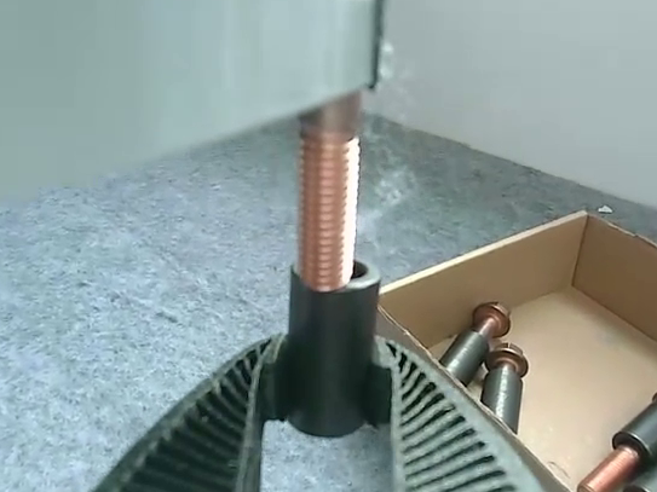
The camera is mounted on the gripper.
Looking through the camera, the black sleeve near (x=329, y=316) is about 102 mm away.
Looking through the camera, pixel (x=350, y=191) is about 95 mm away.
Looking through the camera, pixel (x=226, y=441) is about 89 mm away.
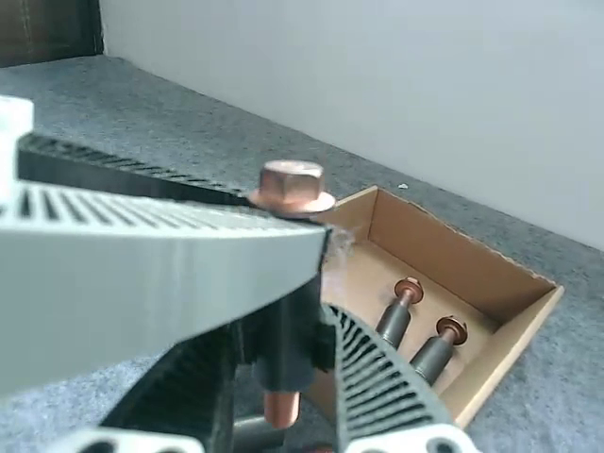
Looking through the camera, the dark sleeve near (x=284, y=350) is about 106 mm away.
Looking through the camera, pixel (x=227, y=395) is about 87 mm away.
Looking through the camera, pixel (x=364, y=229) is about 361 mm away.
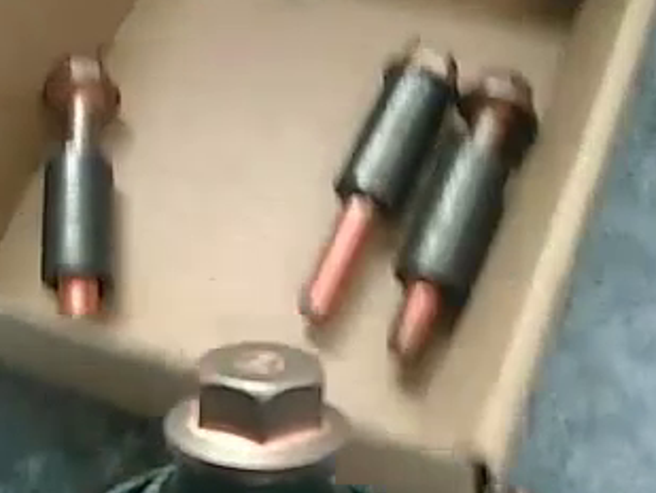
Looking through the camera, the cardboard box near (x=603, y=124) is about 189 mm away.
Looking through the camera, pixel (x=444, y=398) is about 203 mm away.
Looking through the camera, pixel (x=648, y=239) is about 235 mm away.
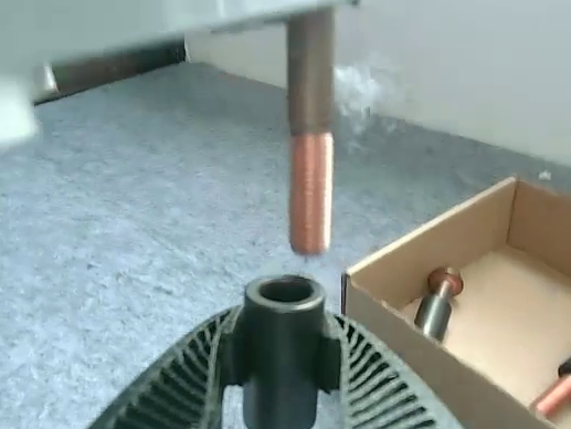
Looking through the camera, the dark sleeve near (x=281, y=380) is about 108 mm away.
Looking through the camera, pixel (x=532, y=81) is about 434 mm away.
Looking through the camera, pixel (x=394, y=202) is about 405 mm away.
